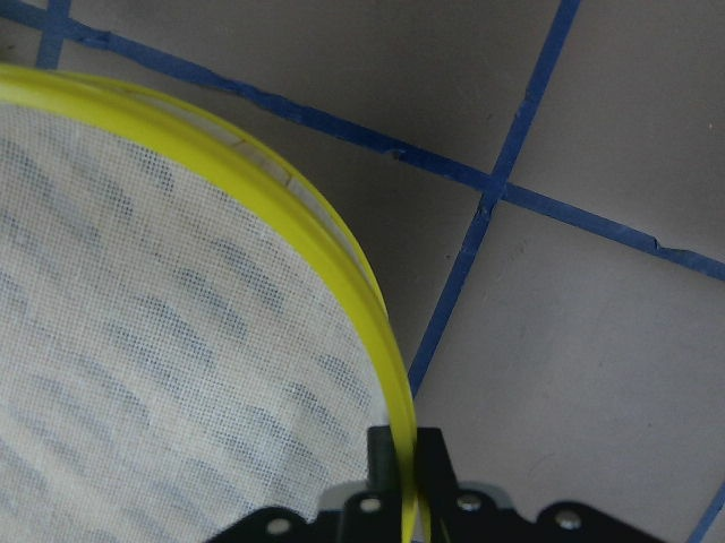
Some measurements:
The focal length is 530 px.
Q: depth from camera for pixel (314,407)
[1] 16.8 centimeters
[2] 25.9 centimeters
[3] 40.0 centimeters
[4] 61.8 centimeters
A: [1] 16.8 centimeters
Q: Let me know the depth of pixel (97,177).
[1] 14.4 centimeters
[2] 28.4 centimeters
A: [1] 14.4 centimeters
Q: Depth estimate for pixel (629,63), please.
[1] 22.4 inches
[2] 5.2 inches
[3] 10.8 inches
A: [3] 10.8 inches
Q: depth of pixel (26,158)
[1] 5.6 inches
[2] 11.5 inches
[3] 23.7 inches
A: [1] 5.6 inches
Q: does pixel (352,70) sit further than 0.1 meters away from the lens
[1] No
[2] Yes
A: [2] Yes
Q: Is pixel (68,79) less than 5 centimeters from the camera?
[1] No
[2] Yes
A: [1] No
